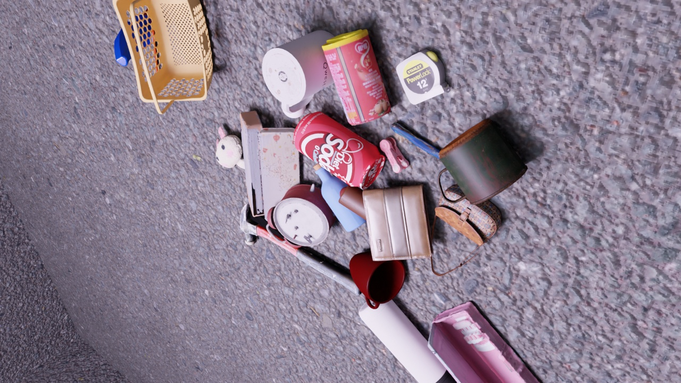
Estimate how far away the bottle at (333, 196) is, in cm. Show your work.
Opposite edges: (317, 164), (352, 231)
Real size ≈ 13.3 cm
Size in pixels = √((352 - 317)² + (231 - 164)²) = 76 px
Focal length ≈ 490 px
Depth = focal length × real size / size in pixels = 490 × 13.3 / 76 = 85.8 cm
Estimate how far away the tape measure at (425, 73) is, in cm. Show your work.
Opposite edges: (414, 54), (432, 97)
Real size ≈ 6.4 cm
Size in pixels = √((432 - 414)² + (97 - 54)²) = 47 px
Depth = focal length × real size / size in pixels = 490 × 6.4 / 47 = 66.7 cm
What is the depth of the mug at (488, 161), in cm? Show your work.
Opposite edges: (461, 134), (502, 191)
Real size ≈ 9.2 cm
Size in pixels = √((502 - 461)² + (191 - 134)²) = 70 px
Depth = focal length × real size / size in pixels = 490 × 9.2 / 70 = 64.4 cm
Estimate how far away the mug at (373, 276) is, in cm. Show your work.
Opposite edges: (369, 251), (370, 307)
Real size ≈ 10.2 cm
Size in pixels = √((370 - 369)² + (307 - 251)²) = 56 px
Depth = focal length × real size / size in pixels = 490 × 10.2 / 56 = 89.2 cm
